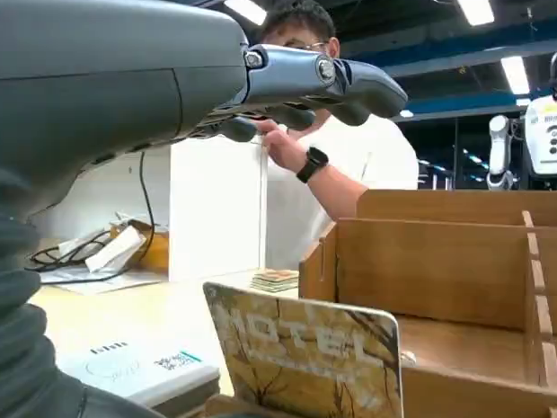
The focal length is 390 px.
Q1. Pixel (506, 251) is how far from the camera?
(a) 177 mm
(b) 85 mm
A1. a

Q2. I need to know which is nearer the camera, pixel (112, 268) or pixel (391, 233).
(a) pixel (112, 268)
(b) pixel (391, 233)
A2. b

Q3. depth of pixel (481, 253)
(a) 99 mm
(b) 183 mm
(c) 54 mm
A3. b

